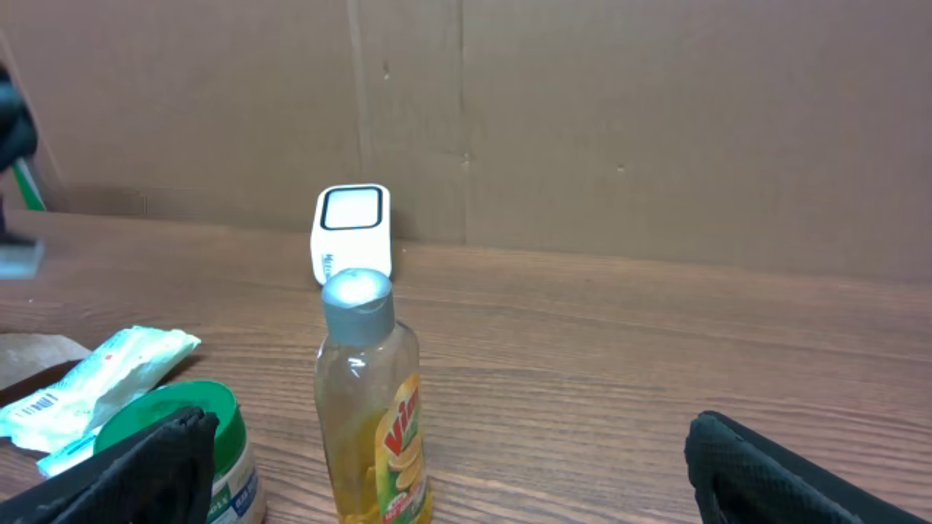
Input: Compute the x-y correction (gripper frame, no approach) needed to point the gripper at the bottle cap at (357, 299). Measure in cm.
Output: 4.5 cm left / 2.8 cm down
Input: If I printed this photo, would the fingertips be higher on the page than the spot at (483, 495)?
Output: Yes
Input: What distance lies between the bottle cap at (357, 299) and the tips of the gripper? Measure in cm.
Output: About 11.8 cm
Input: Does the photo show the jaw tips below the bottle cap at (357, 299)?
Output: Yes
